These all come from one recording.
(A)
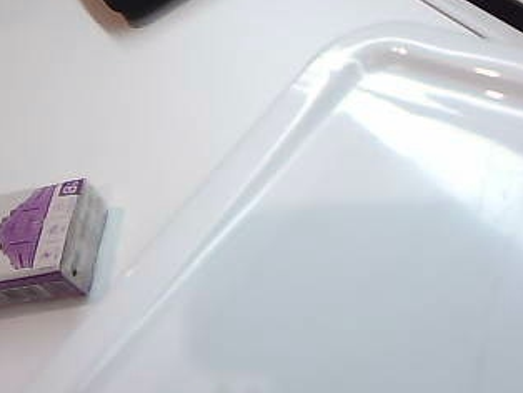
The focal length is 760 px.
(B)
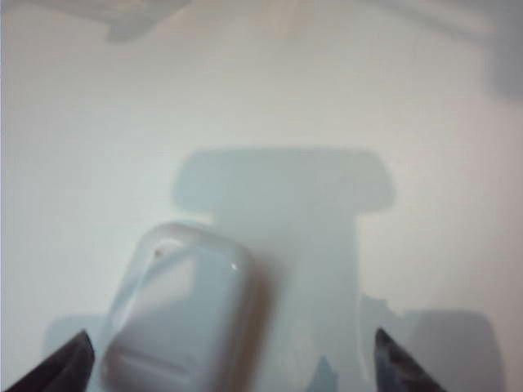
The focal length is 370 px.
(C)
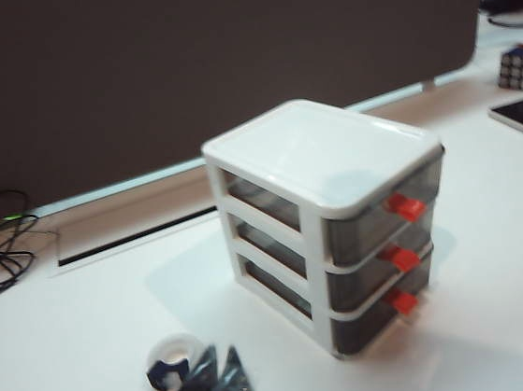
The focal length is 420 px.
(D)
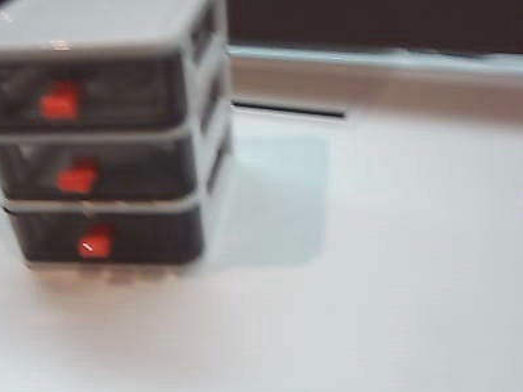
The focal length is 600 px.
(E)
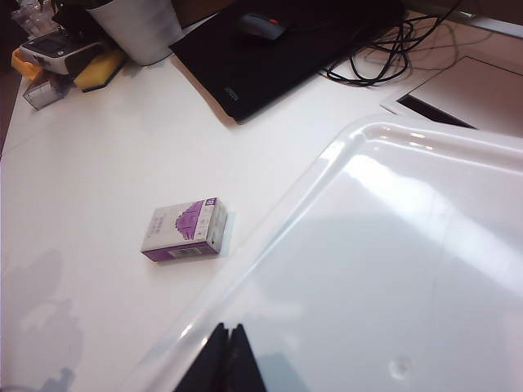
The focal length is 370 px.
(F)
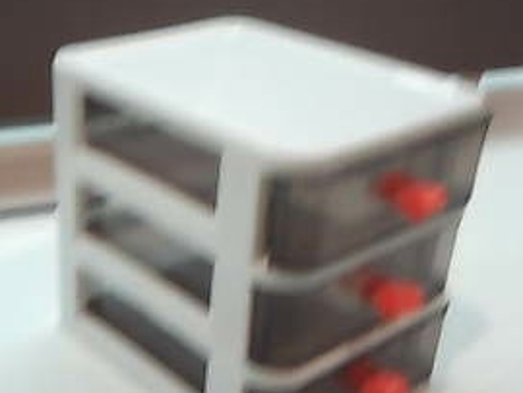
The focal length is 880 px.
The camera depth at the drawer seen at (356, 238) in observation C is two hundred ninety-five millimetres.
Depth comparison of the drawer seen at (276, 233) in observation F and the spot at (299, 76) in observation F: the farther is the spot at (299, 76) in observation F.
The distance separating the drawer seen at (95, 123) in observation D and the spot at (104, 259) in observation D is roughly one hundred seven millimetres.
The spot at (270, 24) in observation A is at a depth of four hundred forty millimetres.
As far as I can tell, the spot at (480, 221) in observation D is four hundred twenty-two millimetres from the camera.
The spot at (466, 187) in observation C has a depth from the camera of five hundred thirty-four millimetres.
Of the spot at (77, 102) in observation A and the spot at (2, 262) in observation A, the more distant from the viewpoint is the spot at (77, 102) in observation A.
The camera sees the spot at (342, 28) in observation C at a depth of six hundred fifty-eight millimetres.
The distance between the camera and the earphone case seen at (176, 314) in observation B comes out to one hundred eleven millimetres.
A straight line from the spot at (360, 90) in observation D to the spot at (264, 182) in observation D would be one hundred ninety-eight millimetres long.
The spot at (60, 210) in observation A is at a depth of three hundred fifty-five millimetres.
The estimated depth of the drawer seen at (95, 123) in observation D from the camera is three hundred thirty-four millimetres.
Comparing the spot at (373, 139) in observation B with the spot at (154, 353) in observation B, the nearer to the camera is the spot at (154, 353) in observation B.
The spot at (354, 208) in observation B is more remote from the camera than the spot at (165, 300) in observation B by twenty-eight millimetres.
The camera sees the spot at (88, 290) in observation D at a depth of three hundred seventy-six millimetres.
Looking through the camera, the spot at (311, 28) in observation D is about six hundred seventy-one millimetres away.
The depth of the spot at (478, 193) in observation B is one hundred forty-two millimetres.
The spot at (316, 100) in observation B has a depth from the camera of one hundred fifty-four millimetres.
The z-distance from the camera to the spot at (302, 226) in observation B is one hundred thirty-nine millimetres.
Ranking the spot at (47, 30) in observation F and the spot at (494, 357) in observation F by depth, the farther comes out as the spot at (47, 30) in observation F.
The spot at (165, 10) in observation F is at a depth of seven hundred eleven millimetres.
